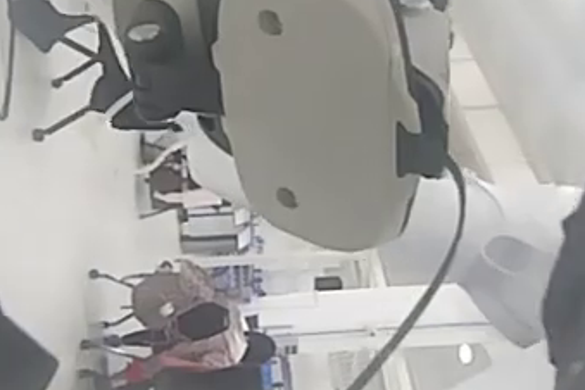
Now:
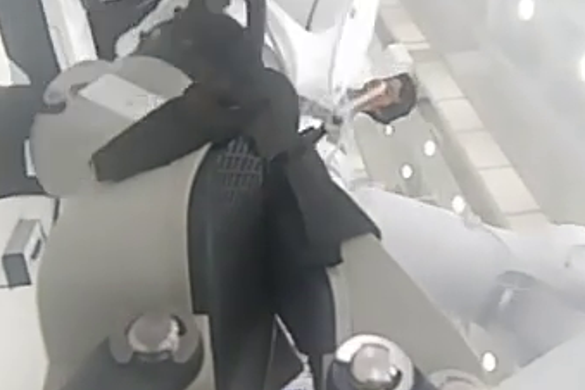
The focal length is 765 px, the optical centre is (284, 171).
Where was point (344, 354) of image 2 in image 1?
moved
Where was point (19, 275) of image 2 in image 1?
out of view
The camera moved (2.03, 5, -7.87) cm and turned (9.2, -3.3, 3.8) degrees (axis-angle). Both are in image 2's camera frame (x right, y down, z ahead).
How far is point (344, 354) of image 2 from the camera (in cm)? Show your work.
Match in image 1: it moved, so can't triangulate
Depth ≈ 9.1 cm
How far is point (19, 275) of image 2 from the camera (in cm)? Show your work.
Match in image 1: out of view, so can't triangulate
Depth ≈ 262.0 cm
